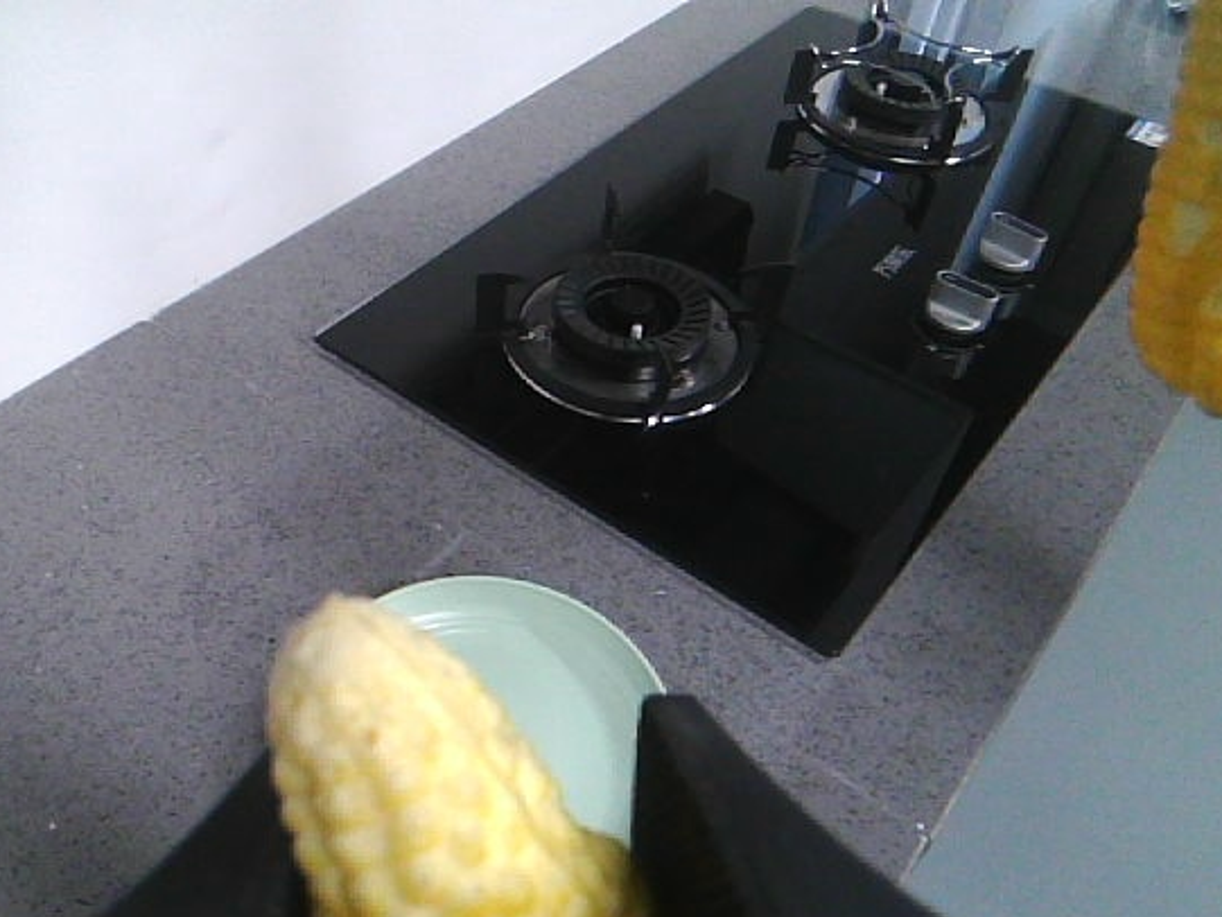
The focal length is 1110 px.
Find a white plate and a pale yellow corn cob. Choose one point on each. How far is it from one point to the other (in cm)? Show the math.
White plate: pixel (563, 667), depth ≈ 59.7 cm
Pale yellow corn cob: pixel (1184, 292), depth ≈ 21.9 cm
Difference in the image plane ≈ 16.4 cm
Depth difference = 59.7 − 21.9 = 37.8 cm
Total distance = √(difference in the image plane² + depth difference²) = √(16.4² + 37.8²) = 41.2 cm
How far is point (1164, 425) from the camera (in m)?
0.760
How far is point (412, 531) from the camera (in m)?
0.669
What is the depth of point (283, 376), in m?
0.758
